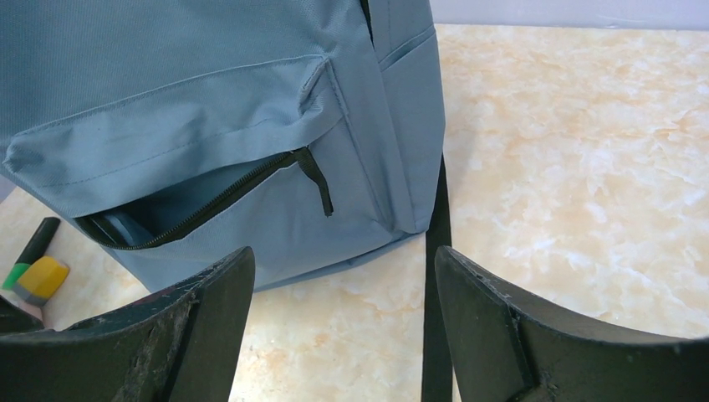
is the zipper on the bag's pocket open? yes, it's partly open
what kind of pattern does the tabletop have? a marbled, stone-like pattern in cream and tan
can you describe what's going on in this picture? a blue-grey fabric bag sits on a pale surface with its front zip pocket partly open. two black gripper fingers reach in from the bottom, and a few small items, including a yellow and grey one, are at the left edge. a black strap runs down from the bag.
Which object has the greater depth, the black marker at [33, 243] or the spot at pixel [302, 374]? The black marker at [33, 243].
